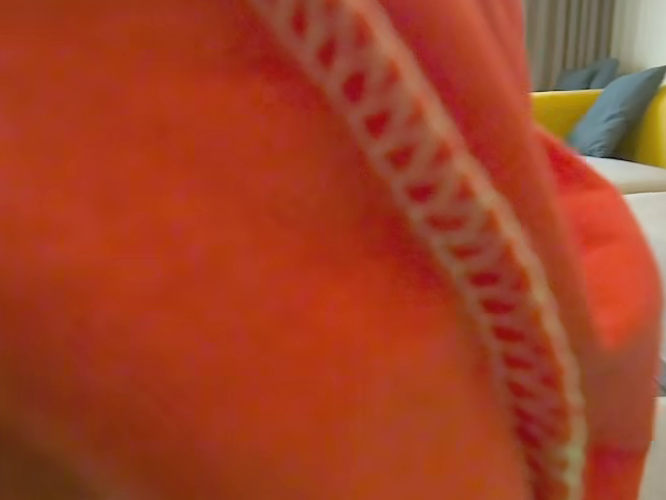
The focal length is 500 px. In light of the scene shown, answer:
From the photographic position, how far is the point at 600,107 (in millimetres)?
2429

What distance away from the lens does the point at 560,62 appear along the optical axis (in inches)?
131.23

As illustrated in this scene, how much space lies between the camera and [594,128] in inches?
92.79

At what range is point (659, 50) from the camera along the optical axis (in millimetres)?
2684

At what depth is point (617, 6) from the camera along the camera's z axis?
10.375 ft
